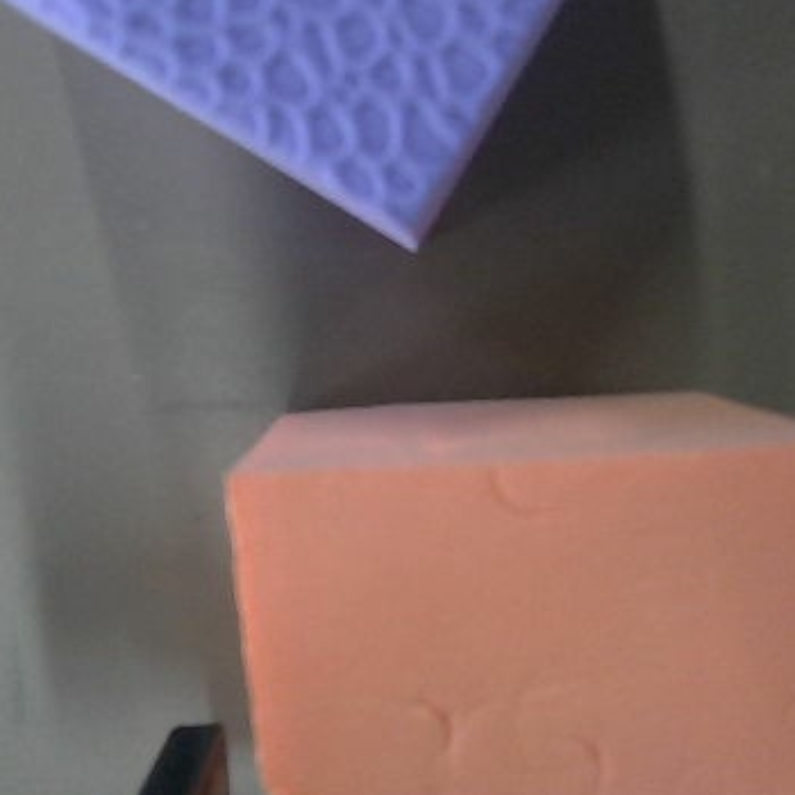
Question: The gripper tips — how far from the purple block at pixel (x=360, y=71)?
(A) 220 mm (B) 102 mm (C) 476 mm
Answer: B

